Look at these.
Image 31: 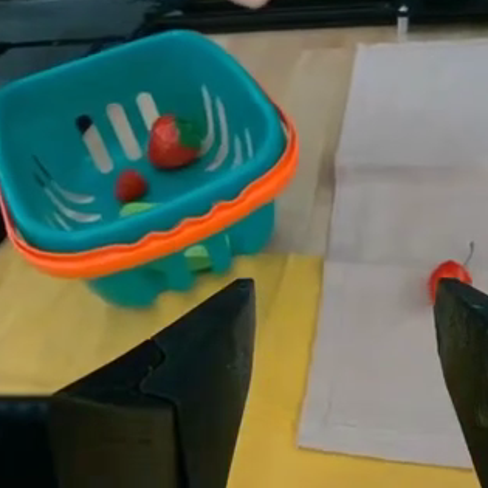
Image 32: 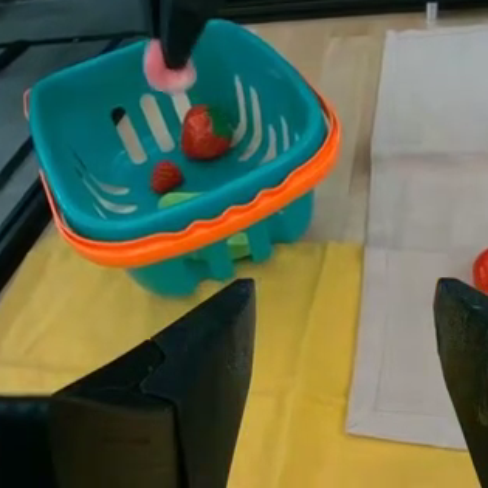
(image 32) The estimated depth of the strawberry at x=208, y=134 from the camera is 40.3 centimetres.
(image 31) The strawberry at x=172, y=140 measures 4.0 centimetres across.
